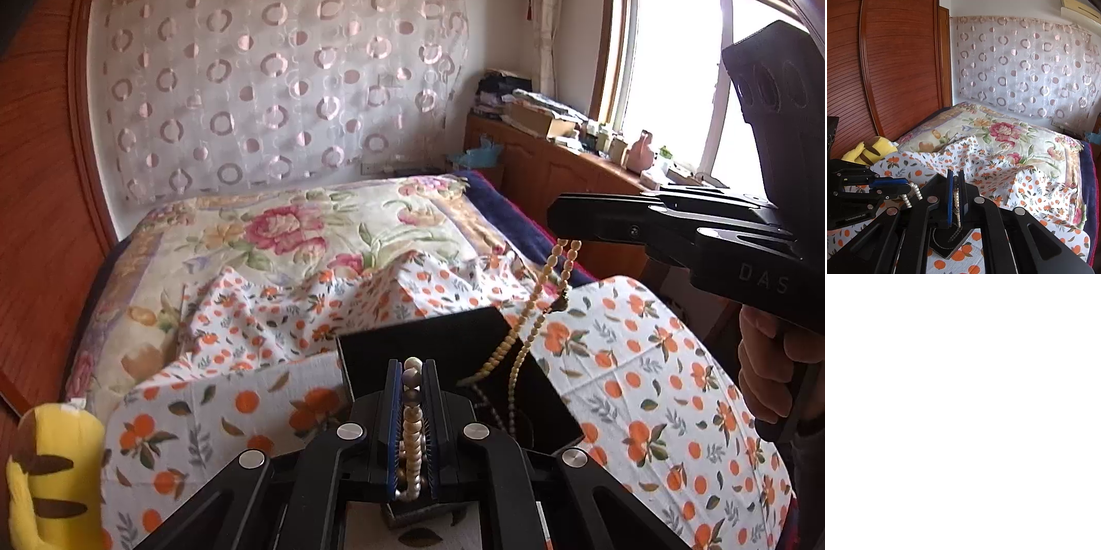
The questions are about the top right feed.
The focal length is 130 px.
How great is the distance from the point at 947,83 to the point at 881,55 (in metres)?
1.54

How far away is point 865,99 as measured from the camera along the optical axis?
0.65m

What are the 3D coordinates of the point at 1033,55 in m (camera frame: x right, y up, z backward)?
(0.950, 1.101, -1.320)

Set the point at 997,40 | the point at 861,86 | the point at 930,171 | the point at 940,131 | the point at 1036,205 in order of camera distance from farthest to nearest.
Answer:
the point at 997,40 > the point at 940,131 > the point at 861,86 > the point at 1036,205 > the point at 930,171

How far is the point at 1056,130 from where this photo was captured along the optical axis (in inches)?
63.93

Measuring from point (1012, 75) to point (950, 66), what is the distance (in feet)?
3.41

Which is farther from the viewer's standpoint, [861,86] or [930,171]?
[861,86]

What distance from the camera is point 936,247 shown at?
0.17 meters

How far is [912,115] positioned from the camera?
3.392ft

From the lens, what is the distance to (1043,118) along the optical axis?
5.494 ft

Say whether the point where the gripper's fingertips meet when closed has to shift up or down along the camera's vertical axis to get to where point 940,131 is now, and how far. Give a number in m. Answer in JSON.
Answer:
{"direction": "up", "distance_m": 0.083}

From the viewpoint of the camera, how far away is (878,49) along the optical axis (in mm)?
565

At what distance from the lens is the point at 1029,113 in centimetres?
176.4

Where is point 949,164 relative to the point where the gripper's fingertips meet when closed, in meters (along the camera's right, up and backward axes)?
(-0.068, -0.105, -0.545)

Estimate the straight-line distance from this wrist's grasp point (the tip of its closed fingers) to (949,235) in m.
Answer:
0.15

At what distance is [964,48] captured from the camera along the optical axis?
1.74 m

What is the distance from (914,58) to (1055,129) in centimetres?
202.0

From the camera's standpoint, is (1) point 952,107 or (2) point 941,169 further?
(1) point 952,107

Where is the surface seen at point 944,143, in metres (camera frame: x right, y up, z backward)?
(-0.134, -0.042, -0.877)

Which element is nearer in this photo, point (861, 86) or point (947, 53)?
point (861, 86)

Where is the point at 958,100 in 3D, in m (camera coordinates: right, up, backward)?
(-0.093, 0.665, -2.312)

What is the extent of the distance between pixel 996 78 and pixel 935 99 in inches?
42.37

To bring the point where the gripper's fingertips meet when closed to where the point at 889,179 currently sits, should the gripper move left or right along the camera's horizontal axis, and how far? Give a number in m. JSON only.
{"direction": "left", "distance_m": 0.099}

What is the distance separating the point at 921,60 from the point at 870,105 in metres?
0.57

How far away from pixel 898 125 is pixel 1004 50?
5.524 feet

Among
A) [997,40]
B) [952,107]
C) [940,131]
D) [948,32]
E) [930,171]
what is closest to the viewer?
[930,171]

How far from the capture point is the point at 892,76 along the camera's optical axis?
0.75 m
